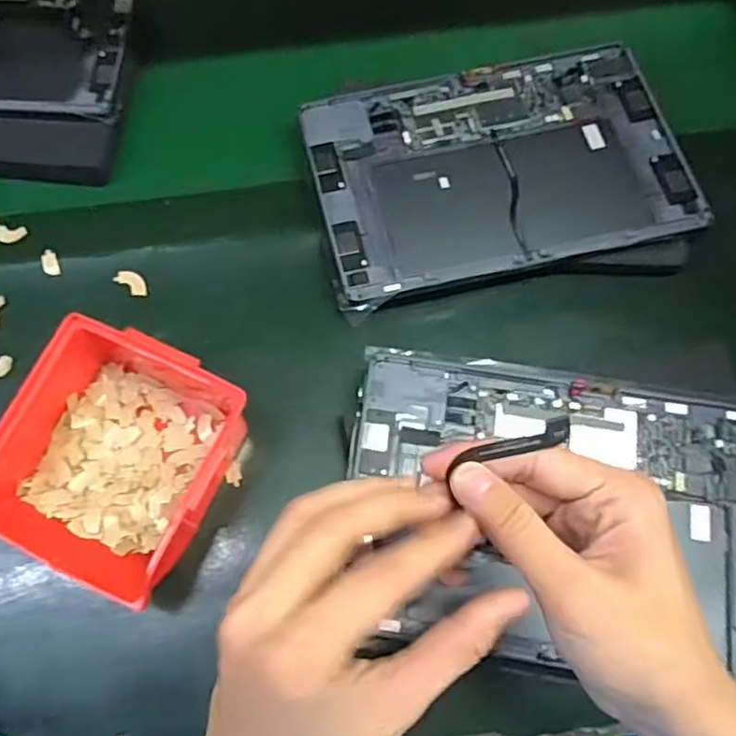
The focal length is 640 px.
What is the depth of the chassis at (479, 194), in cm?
47.1
